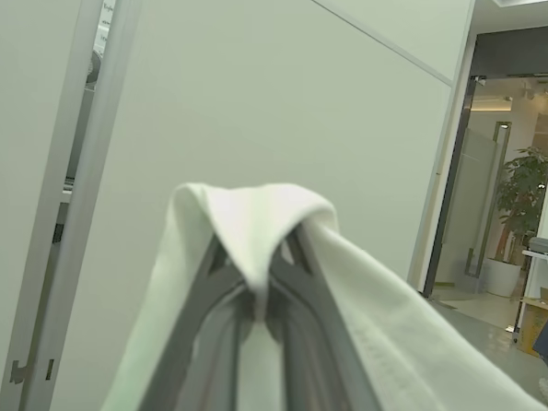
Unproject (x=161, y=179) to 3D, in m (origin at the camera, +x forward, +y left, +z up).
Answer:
(0.756, 0.191, 0.046)

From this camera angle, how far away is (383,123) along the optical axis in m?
1.115

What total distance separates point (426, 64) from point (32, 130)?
987mm

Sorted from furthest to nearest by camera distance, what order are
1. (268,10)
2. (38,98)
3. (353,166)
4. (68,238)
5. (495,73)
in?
(495,73), (353,166), (268,10), (68,238), (38,98)

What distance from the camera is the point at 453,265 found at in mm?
4290

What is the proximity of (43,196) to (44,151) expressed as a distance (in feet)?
0.219

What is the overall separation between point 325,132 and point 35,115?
1.969 feet

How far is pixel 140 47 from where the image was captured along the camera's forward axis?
0.687 m

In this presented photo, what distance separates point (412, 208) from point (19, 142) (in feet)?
3.236

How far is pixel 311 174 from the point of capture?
0.990 meters

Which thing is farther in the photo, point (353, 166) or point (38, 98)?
point (353, 166)

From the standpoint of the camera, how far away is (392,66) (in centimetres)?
110.0

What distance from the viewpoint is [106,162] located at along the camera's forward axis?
0.687 metres

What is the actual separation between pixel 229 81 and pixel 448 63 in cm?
74.5

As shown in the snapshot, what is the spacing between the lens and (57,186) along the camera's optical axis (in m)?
0.641

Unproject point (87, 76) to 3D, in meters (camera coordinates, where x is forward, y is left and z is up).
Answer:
(0.630, 0.272, 0.189)

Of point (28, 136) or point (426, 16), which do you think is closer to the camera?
point (28, 136)

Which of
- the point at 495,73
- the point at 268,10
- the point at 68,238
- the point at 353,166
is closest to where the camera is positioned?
the point at 68,238

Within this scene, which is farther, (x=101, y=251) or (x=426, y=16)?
(x=426, y=16)

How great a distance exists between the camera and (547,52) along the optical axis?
365.5cm

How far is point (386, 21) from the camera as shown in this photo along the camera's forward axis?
105.8cm

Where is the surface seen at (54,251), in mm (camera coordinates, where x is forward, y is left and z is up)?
(663, 332, -69)

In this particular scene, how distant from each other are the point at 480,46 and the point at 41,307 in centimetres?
442.1
